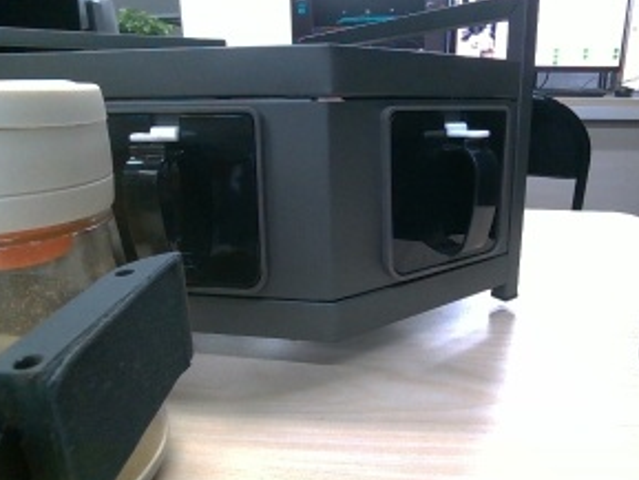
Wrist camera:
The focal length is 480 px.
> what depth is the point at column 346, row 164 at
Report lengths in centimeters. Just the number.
20.2
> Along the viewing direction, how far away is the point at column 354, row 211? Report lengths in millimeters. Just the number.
210
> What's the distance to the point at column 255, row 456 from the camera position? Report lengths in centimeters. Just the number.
18.4
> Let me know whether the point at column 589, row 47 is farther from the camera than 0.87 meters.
Yes
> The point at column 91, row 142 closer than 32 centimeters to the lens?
Yes
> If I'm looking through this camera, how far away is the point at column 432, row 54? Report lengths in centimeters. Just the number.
21.4
